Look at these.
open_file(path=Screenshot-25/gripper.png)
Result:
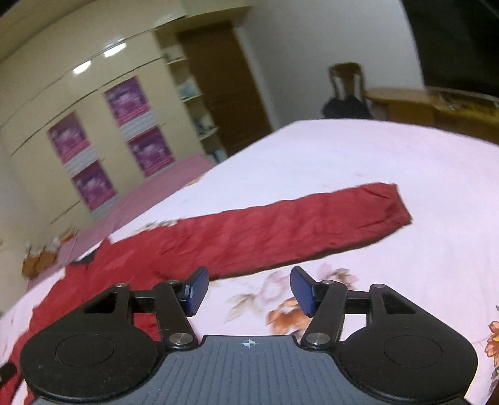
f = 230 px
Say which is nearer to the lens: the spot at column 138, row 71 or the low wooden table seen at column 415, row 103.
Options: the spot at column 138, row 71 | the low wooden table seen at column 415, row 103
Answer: the low wooden table seen at column 415, row 103
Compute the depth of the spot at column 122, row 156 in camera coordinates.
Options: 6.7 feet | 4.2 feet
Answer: 6.7 feet
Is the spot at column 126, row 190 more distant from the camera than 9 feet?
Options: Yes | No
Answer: No
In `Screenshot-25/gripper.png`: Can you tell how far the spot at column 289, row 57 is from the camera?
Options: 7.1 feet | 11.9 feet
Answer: 7.1 feet
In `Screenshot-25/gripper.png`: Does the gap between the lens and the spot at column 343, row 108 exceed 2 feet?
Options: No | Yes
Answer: Yes
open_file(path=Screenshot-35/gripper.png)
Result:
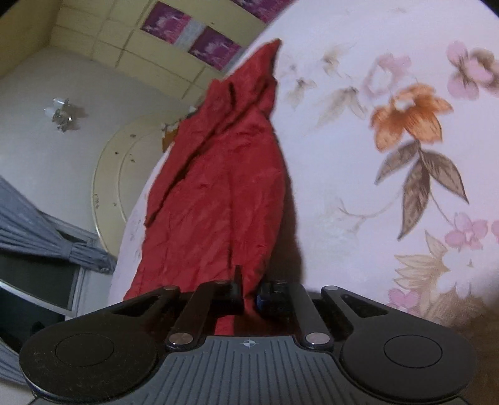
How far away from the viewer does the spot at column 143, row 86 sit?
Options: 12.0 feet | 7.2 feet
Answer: 7.2 feet
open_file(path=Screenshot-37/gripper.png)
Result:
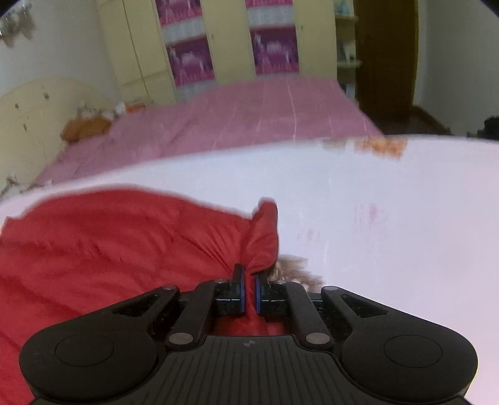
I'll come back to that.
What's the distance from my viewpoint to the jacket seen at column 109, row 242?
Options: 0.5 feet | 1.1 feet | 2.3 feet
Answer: 0.5 feet
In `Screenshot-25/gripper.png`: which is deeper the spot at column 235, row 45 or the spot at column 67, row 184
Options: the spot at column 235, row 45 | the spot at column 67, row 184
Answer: the spot at column 235, row 45
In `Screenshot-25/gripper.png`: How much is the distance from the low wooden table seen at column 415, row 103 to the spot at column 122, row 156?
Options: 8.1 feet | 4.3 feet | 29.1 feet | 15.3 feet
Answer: 8.1 feet
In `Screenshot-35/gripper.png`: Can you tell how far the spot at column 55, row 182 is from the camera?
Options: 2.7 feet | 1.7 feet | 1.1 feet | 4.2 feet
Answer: 4.2 feet
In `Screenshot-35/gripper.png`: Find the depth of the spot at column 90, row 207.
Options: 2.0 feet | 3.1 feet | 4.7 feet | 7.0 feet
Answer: 4.7 feet
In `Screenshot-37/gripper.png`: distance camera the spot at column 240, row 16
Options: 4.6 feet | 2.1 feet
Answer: 4.6 feet
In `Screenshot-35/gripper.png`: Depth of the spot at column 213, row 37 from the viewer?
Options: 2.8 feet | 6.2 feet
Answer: 6.2 feet
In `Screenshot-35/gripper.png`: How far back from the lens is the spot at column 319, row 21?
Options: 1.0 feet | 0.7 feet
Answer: 1.0 feet
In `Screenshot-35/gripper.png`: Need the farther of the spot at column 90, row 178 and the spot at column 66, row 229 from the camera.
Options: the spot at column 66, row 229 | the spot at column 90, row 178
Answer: the spot at column 90, row 178
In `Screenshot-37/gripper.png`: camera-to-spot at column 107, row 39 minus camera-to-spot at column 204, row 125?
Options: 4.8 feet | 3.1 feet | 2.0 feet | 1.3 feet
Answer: 1.3 feet
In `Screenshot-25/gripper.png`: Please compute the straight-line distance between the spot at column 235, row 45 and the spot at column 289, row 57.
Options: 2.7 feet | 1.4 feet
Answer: 2.7 feet
